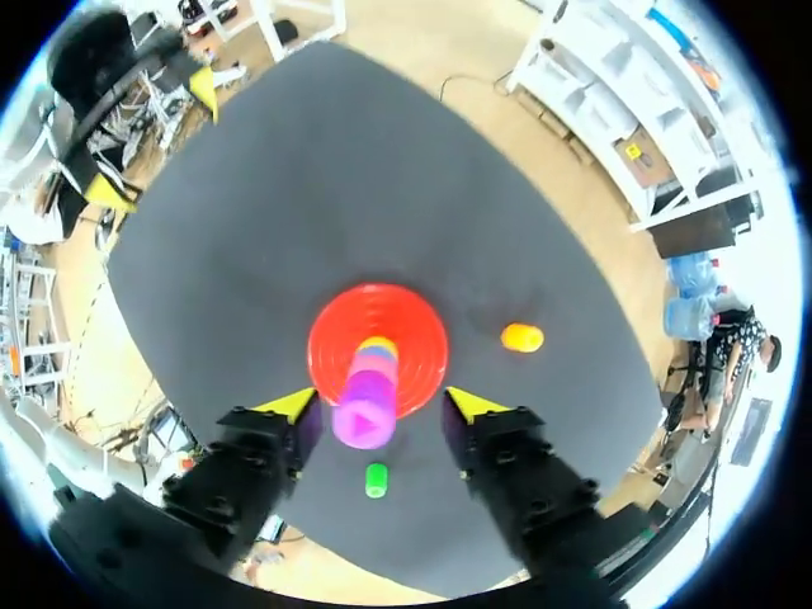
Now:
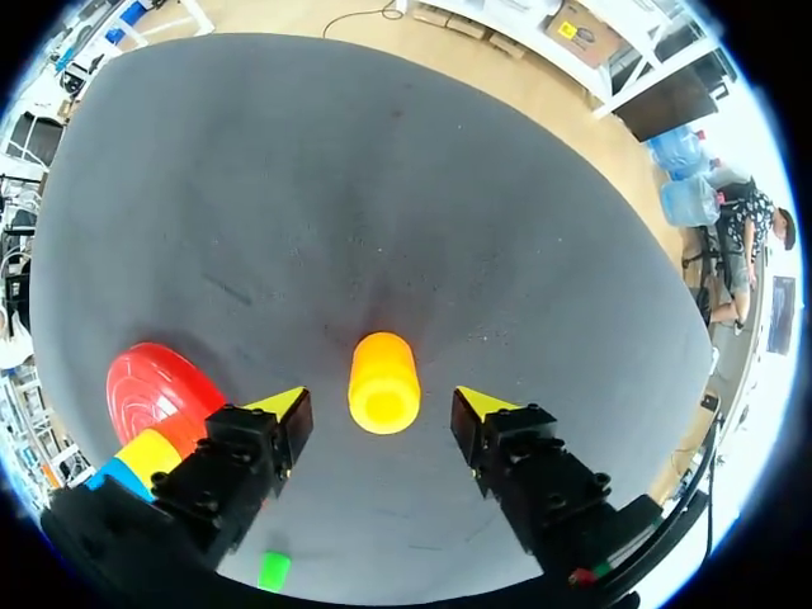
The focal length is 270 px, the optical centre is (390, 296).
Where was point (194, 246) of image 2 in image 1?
[457, 251]
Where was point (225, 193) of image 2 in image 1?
[480, 235]
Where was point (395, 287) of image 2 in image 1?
[534, 304]
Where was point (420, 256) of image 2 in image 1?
[544, 296]
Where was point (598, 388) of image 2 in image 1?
[590, 382]
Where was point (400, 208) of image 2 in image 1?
[543, 276]
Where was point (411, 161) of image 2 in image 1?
[550, 259]
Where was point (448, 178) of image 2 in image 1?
[559, 270]
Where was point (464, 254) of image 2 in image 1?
[557, 300]
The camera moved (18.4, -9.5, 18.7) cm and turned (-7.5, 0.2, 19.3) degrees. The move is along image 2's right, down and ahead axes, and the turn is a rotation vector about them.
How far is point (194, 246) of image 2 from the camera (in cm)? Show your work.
Same point in image 1: (457, 251)
Lens distortion: too large to triangulate
Depth ~ 14.1 cm
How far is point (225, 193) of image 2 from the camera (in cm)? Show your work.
Same point in image 1: (480, 235)
Lens distortion: too large to triangulate
Depth ~ 13.9 cm
